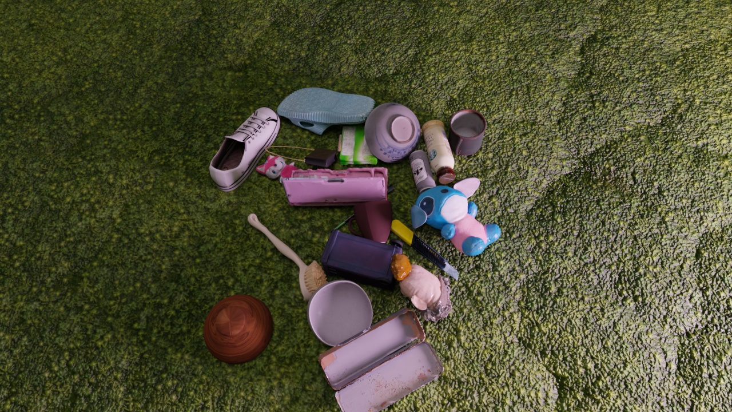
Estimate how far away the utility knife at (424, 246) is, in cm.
116.3
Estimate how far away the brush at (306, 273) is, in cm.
116.7
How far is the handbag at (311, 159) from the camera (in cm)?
128.5
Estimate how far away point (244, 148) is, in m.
1.241
